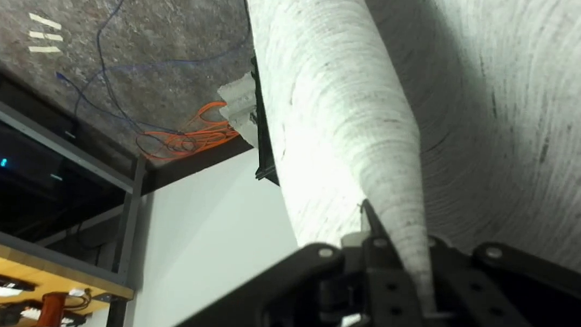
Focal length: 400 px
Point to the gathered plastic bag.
Not found.

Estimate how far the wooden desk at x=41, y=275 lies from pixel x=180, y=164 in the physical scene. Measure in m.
0.85

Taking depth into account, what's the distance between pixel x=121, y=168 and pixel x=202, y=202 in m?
0.54

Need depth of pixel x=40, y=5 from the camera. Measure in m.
1.55

